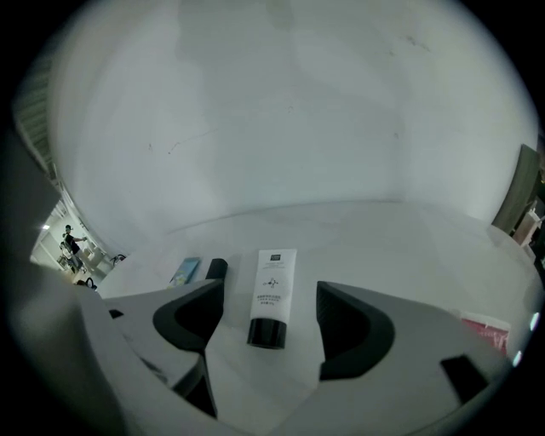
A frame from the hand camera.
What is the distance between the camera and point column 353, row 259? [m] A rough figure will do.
0.14 m.
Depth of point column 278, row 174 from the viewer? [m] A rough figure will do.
0.22 m.
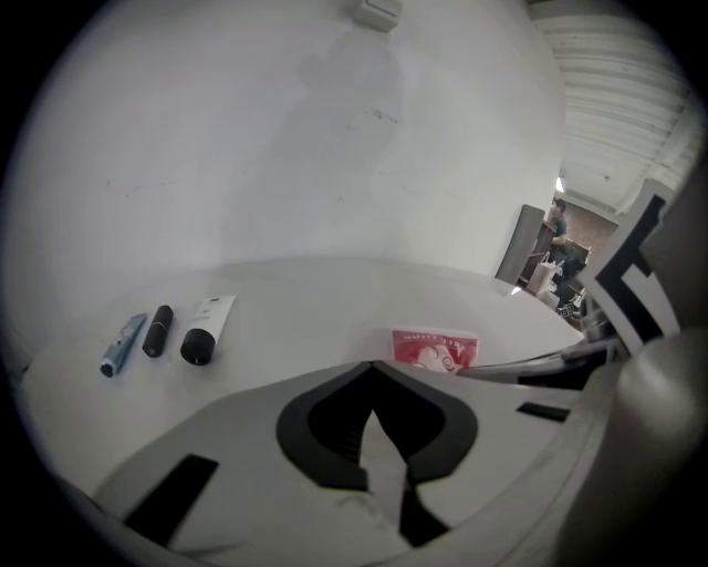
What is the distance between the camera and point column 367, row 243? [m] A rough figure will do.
0.40 m.
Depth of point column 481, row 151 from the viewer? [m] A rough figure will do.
0.39 m.
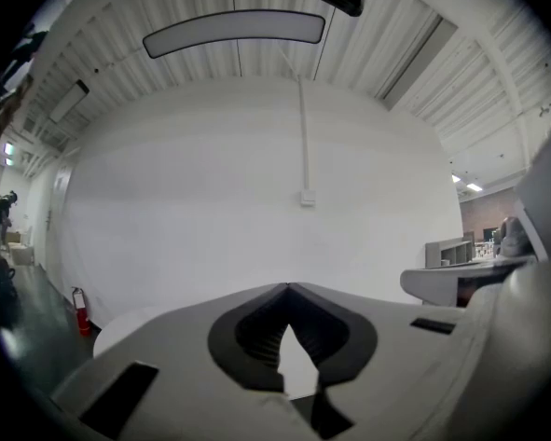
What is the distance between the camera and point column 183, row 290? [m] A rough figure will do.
0.67 m.
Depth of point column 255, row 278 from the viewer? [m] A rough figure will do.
0.72 m.
